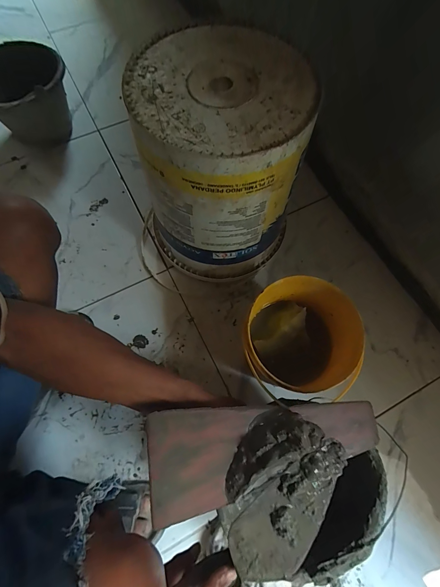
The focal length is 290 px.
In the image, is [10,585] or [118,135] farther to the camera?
[118,135]

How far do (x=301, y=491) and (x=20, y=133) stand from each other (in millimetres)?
963

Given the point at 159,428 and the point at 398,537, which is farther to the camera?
the point at 398,537

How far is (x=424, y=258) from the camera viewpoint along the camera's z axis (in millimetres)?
611

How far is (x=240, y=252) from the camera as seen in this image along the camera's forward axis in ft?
1.83

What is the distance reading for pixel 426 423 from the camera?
58.3cm

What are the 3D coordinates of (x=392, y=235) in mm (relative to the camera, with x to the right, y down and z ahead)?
(405, -135, 671)

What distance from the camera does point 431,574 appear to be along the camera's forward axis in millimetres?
500

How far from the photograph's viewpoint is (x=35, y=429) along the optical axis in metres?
0.58

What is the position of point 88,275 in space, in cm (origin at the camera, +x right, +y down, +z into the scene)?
(-31.6, -4.4, 68.7)

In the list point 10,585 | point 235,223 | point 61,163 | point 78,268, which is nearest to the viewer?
point 10,585

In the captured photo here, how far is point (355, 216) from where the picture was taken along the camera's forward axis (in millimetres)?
741

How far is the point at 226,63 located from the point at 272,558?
605 mm

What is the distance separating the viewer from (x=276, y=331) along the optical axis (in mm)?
541

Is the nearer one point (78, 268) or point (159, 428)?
point (159, 428)

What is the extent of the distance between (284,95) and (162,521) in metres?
0.51

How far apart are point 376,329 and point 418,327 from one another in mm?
108

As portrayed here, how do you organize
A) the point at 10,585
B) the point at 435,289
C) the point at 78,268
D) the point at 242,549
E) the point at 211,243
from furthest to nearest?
the point at 78,268, the point at 435,289, the point at 211,243, the point at 242,549, the point at 10,585

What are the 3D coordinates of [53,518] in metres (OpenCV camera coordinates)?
(-0.143, 0.193, 0.245)

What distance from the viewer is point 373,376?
0.62 metres

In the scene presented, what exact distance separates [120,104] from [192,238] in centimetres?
71.9

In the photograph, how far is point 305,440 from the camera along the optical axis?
30.7cm

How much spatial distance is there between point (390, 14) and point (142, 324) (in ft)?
2.60
